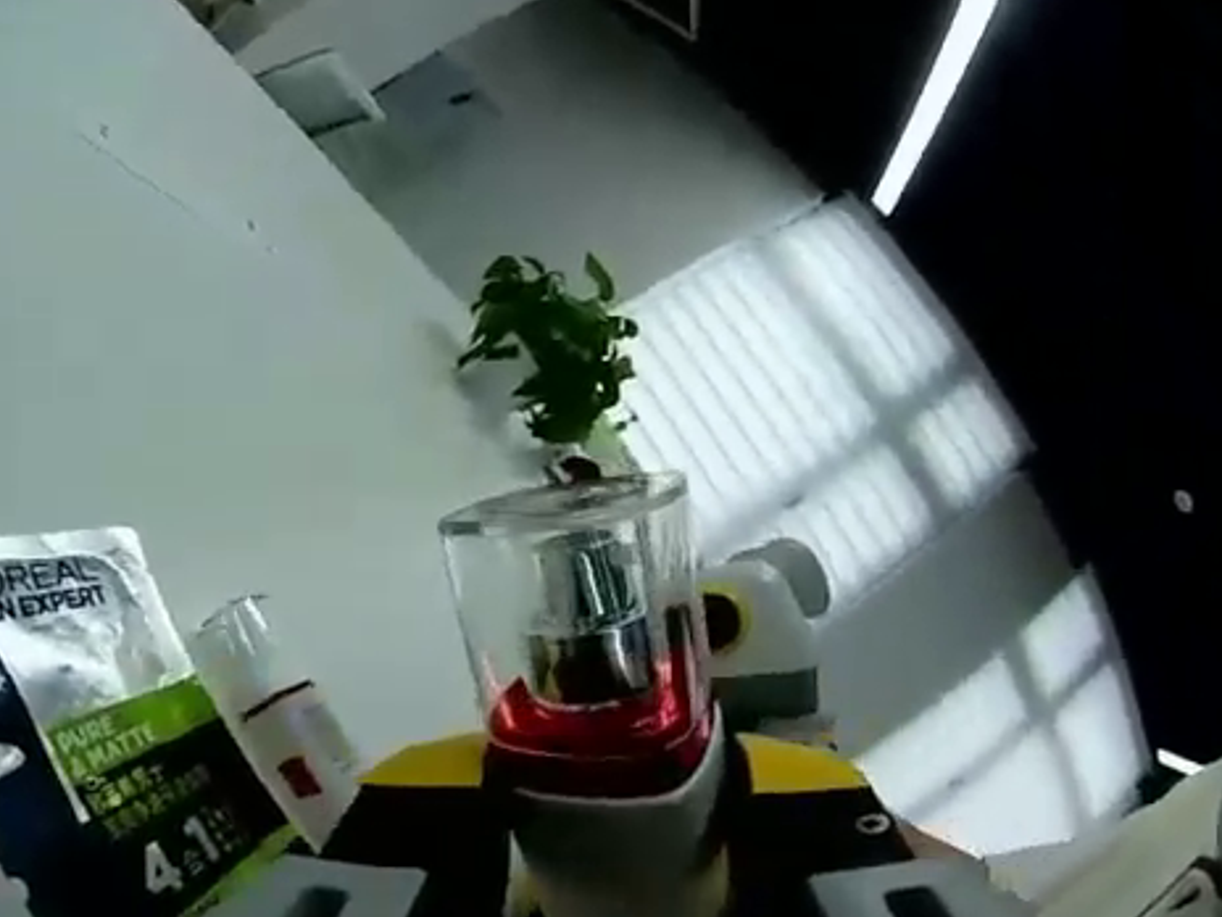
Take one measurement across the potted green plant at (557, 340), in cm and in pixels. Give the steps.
Actual span ≈ 36.2 cm
Edges: (485, 274), (620, 399)
Span in the image = sqrt((620 - 485)^2 + (399 - 274)^2) = 184 px
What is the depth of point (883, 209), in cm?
219.5
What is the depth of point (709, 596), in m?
0.210
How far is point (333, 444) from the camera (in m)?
0.378
